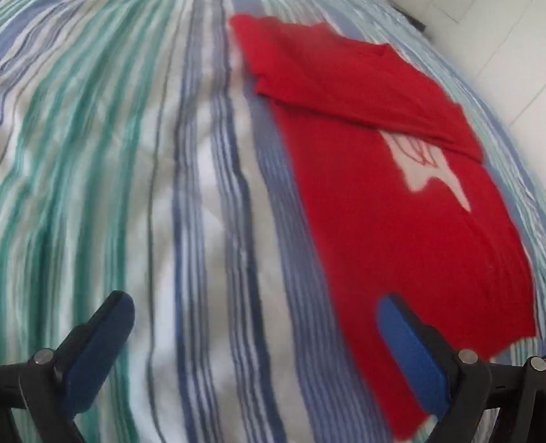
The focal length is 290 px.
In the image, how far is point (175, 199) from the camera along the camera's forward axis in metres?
0.157

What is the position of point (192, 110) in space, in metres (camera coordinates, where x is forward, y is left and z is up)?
(0.200, 0.059, 0.083)

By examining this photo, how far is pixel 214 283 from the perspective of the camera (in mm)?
142

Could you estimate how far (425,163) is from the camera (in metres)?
0.285

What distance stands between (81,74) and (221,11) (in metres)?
0.238

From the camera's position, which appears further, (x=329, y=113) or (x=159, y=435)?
(x=329, y=113)

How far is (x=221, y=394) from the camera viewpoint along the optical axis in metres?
0.115

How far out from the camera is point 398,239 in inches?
8.21

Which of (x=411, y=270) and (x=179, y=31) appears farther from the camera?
(x=179, y=31)

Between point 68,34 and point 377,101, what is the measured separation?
1.160ft

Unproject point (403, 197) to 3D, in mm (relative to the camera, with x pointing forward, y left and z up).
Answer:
(236, -113, 20)

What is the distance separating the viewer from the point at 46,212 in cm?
12.1

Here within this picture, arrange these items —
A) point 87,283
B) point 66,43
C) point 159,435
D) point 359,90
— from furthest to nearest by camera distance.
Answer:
point 359,90 > point 66,43 > point 87,283 > point 159,435

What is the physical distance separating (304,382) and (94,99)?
22.8 cm

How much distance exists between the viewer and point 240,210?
0.171 m

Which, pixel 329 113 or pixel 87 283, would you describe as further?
pixel 329 113

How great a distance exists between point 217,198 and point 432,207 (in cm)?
19.7

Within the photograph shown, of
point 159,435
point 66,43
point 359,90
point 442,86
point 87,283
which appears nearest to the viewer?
point 159,435

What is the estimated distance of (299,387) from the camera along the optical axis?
12.9cm

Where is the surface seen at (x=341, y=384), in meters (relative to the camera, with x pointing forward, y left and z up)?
(0.137, -0.038, -0.088)

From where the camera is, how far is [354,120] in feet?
0.882

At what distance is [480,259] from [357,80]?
25.2cm

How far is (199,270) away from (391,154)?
0.711ft
